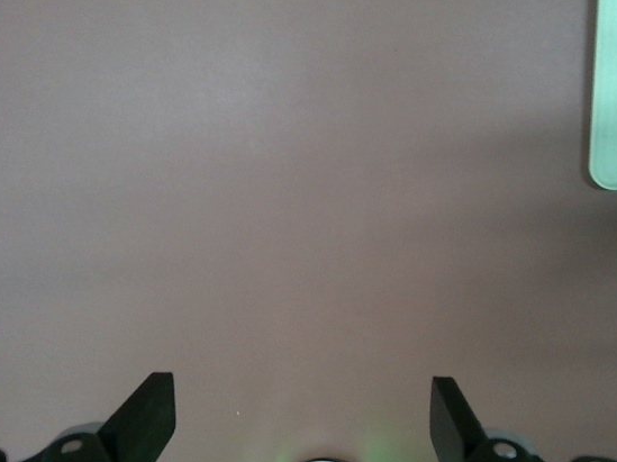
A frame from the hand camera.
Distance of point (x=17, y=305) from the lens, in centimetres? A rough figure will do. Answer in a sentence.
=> Point (x=17, y=305) appears at a camera distance of 70 cm.
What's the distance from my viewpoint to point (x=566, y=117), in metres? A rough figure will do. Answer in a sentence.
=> The camera sees point (x=566, y=117) at a depth of 0.53 m.
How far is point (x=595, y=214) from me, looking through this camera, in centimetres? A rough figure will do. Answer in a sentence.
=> The depth of point (x=595, y=214) is 56 cm.
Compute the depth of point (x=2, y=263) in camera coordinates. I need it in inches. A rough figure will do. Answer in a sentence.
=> Point (x=2, y=263) is at a depth of 27 in.
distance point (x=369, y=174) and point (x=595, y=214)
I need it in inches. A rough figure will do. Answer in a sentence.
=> From point (x=369, y=174) to point (x=595, y=214) it is 12 in.
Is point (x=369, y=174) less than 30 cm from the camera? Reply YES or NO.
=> NO
